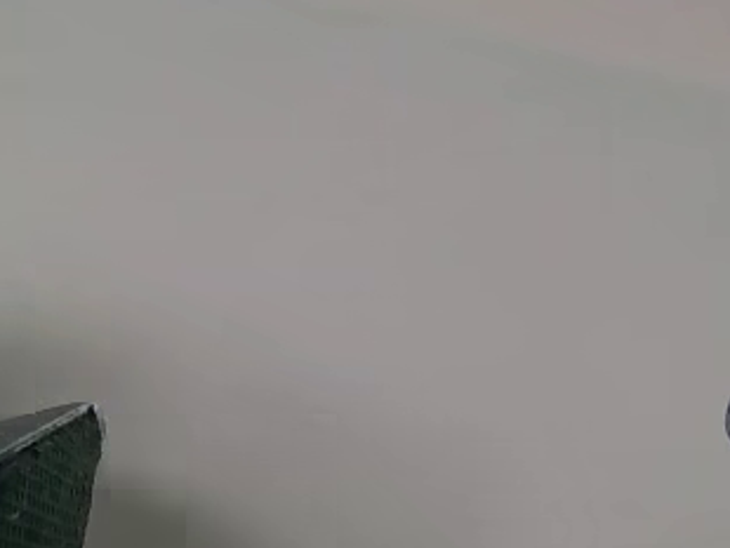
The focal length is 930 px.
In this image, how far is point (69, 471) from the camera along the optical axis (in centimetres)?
9.3

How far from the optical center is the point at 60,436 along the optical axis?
0.090m

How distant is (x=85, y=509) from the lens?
0.097 meters

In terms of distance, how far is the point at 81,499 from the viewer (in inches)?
3.80

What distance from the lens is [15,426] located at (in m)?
0.091
